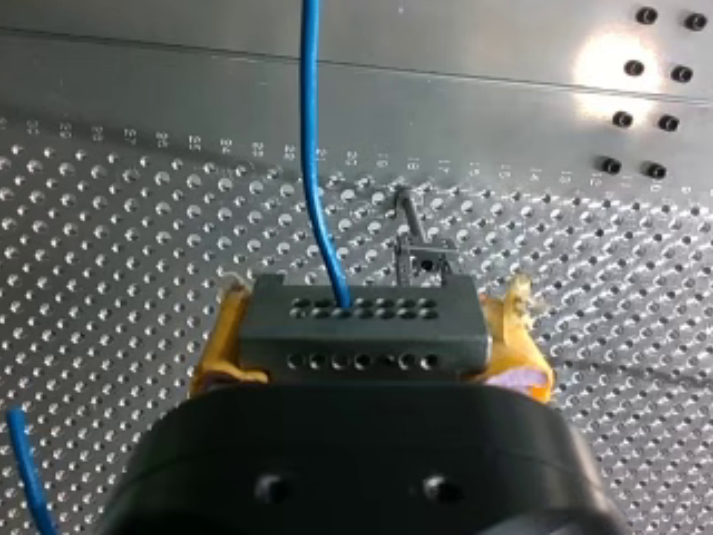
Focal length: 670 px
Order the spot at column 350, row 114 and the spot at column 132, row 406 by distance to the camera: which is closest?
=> the spot at column 350, row 114
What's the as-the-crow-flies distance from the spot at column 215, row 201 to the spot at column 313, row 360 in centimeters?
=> approx. 33.8 cm
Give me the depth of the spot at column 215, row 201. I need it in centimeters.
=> approx. 43.7 cm
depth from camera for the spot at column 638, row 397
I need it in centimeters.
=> approx. 49.6 cm
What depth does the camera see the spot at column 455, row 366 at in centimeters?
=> approx. 11.4 cm
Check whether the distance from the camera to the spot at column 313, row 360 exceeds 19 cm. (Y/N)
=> N
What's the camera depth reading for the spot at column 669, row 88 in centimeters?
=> approx. 41.5 cm
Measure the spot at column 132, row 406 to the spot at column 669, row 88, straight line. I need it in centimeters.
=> approx. 42.5 cm
